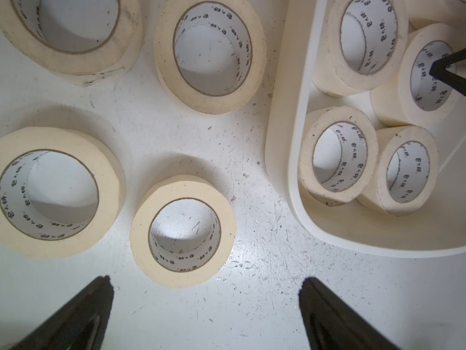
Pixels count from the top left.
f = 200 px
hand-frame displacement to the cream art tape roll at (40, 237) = 6.1 inches to the left / 1.7 inches down / 3.1 inches forward
